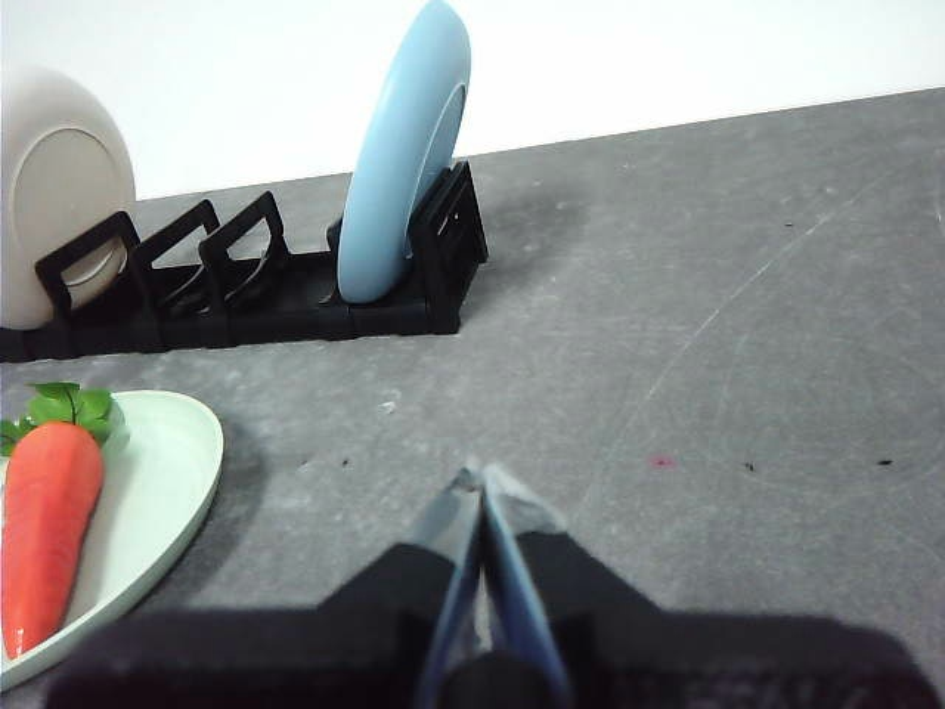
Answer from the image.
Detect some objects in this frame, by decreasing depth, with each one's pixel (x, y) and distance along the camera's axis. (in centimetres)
- black dish rack: [282, 294]; 52.5 cm
- light blue plate: [415, 123]; 35.8 cm
- light green plate: [160, 483]; 35.6 cm
- orange toy carrot: [55, 470]; 32.9 cm

